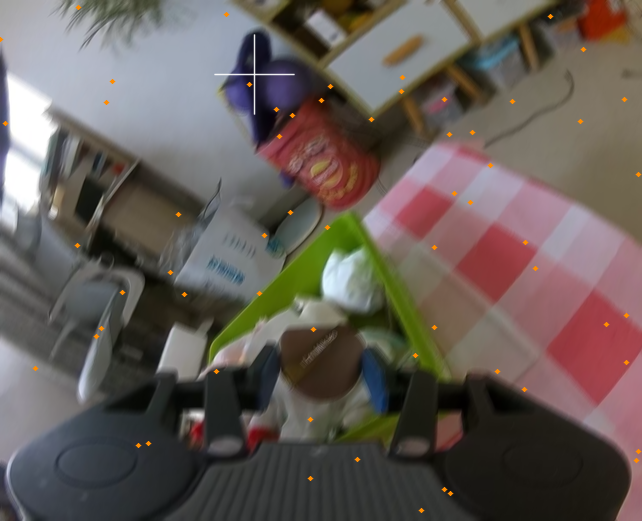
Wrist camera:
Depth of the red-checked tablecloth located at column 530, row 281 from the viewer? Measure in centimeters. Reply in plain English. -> Roughly 19.1 cm.
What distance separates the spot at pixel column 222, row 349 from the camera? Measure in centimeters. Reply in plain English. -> Roughly 33.9 cm from the viewpoint.
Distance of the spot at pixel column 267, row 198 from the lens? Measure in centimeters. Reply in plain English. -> Roughly 129.9 cm.
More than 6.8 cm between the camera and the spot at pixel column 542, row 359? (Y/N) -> Y
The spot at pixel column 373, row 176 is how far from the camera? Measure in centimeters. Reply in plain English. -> That's 98.9 cm.
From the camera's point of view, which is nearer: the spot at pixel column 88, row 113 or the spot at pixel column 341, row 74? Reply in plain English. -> The spot at pixel column 341, row 74, by the look of it.
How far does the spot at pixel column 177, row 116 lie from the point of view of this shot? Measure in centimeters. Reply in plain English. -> Its depth is about 101.2 cm.
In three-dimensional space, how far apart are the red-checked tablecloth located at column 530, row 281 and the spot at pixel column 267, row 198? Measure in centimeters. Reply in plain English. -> My estimate is 119.8 cm.
